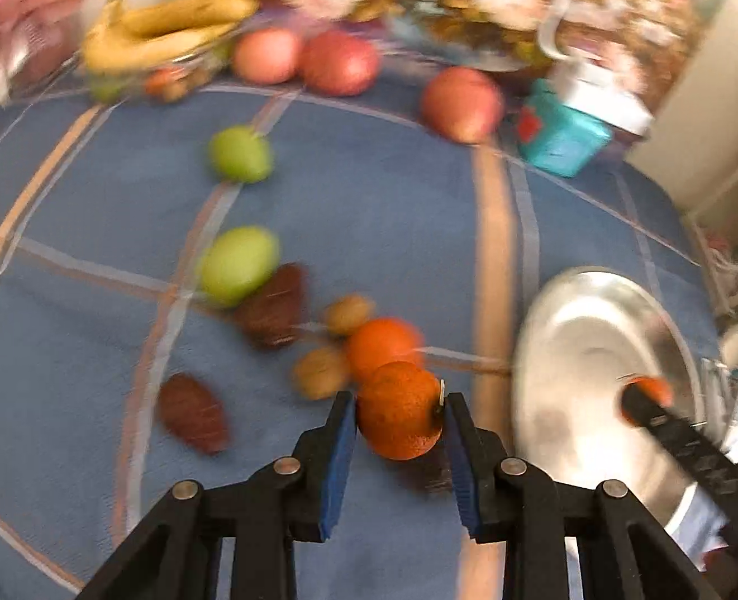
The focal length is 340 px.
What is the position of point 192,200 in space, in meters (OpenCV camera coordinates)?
(-0.131, -0.074, 0.223)

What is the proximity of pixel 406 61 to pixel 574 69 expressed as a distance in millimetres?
186

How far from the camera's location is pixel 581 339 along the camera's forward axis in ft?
0.781

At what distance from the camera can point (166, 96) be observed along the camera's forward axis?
256 millimetres

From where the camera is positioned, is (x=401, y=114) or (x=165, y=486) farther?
(x=401, y=114)

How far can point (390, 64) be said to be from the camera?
0.329 m

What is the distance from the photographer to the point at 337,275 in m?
0.219

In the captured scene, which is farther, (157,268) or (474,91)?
(474,91)

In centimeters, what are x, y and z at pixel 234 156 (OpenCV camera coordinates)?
(-9.7, -10.3, 21.7)

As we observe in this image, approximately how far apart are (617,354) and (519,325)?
0.114 meters

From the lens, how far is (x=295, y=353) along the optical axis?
0.633ft

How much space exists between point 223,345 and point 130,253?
101mm

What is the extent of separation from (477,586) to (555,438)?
0.374 feet

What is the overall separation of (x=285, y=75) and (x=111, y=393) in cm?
32.1

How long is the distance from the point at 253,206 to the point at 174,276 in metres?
0.074

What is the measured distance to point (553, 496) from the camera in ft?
0.190

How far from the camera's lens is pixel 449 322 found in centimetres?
22.1

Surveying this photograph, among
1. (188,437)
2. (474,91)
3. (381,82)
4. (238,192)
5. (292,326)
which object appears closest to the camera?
(188,437)

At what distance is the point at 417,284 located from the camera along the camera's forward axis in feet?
0.746

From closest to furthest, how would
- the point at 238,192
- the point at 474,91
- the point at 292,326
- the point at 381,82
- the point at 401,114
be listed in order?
the point at 292,326, the point at 238,192, the point at 474,91, the point at 401,114, the point at 381,82

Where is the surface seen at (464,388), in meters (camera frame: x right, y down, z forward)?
(0.059, 0.055, 0.204)

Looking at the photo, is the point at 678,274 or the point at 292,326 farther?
the point at 678,274

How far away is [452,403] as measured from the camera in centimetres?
10.4
